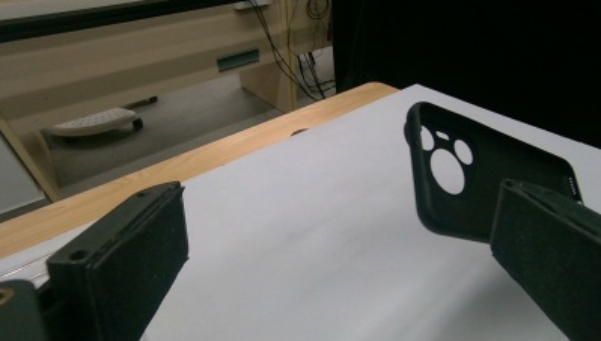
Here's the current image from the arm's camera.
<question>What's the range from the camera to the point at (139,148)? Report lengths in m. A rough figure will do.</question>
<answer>1.64 meters.</answer>
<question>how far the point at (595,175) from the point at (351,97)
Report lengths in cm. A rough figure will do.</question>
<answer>38 centimeters.</answer>
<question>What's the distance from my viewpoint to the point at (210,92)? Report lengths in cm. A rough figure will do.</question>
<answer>213 centimeters.</answer>
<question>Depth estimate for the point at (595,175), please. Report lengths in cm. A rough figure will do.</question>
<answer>38 centimeters.</answer>
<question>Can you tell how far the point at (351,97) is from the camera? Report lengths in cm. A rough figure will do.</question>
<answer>63 centimeters.</answer>
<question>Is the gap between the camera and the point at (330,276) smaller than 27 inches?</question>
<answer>Yes.</answer>
